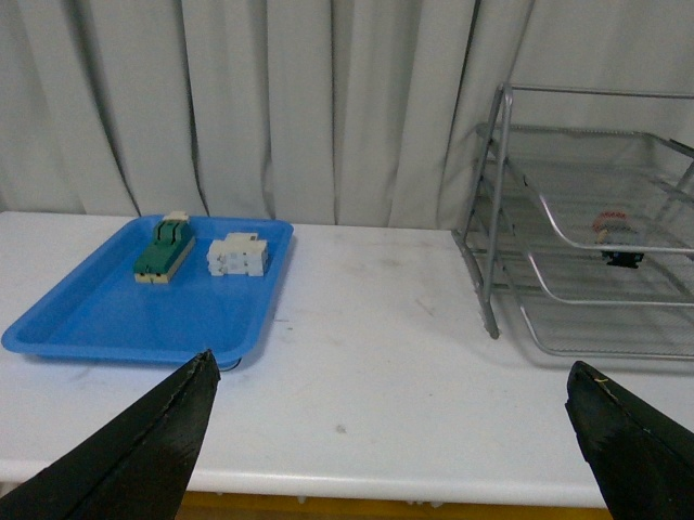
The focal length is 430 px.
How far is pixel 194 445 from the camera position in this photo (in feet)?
0.293

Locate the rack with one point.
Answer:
(586,272)

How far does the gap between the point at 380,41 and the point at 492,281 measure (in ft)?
1.162

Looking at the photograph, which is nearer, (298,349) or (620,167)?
(298,349)

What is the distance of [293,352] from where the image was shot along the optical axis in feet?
1.599

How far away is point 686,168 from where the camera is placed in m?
0.612

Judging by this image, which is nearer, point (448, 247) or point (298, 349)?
point (298, 349)

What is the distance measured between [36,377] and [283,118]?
0.447m

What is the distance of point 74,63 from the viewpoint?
2.014 ft

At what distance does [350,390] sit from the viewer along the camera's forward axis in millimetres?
435

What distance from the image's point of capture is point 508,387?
17.51 inches

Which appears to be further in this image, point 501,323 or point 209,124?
point 209,124

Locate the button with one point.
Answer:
(615,224)

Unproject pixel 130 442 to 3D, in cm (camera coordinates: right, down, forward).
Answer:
(-3.5, 2.9, 7.0)

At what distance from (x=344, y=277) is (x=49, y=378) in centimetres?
36.7

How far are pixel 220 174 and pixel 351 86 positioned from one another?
251 millimetres

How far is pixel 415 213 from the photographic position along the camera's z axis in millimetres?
722

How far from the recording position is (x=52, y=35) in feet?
1.933

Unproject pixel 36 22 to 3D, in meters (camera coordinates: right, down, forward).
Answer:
(-0.420, -0.331, 0.582)
